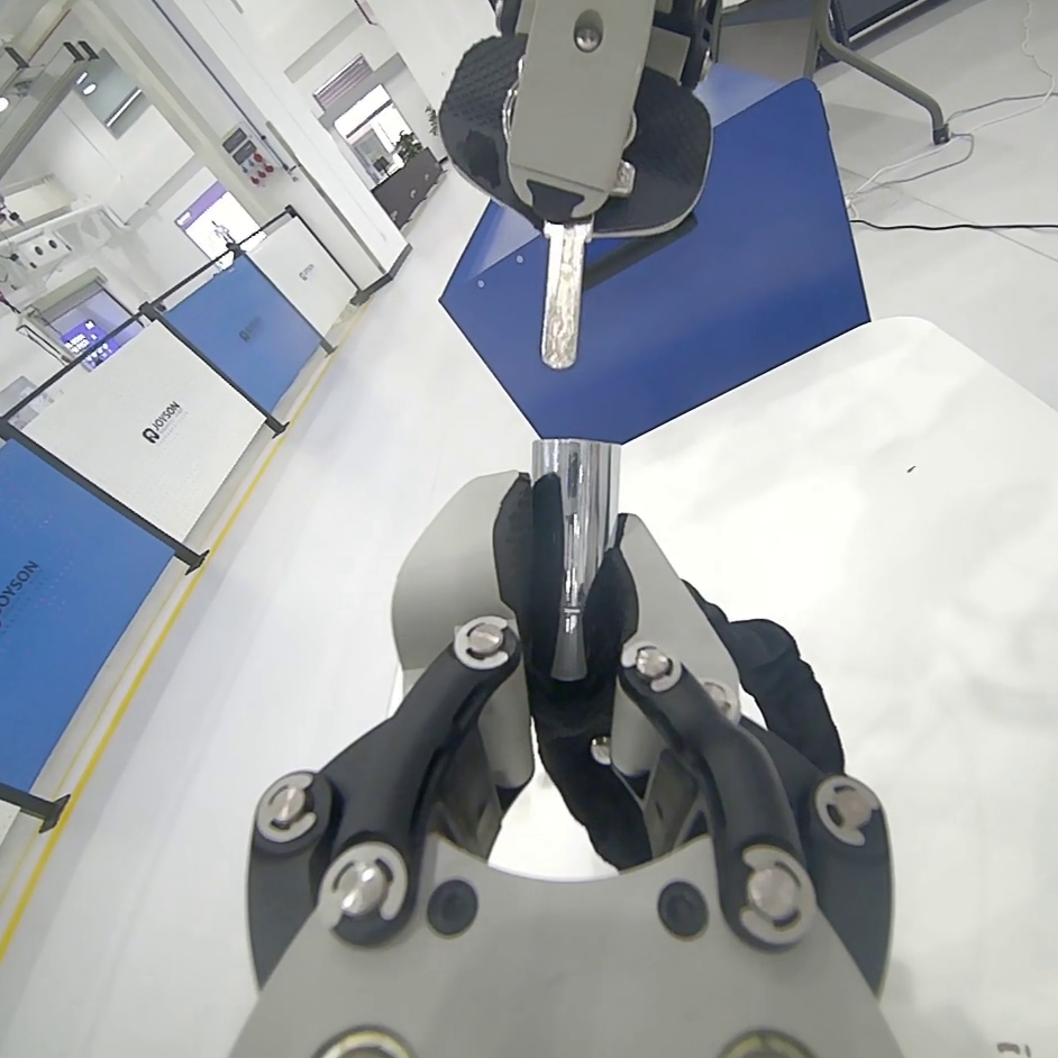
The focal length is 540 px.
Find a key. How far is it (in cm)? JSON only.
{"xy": [562, 303], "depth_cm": 11.3}
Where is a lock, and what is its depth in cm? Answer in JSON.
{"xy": [580, 475], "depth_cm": 10.9}
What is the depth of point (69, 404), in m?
2.81
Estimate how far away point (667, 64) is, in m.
0.11
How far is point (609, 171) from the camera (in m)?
0.10
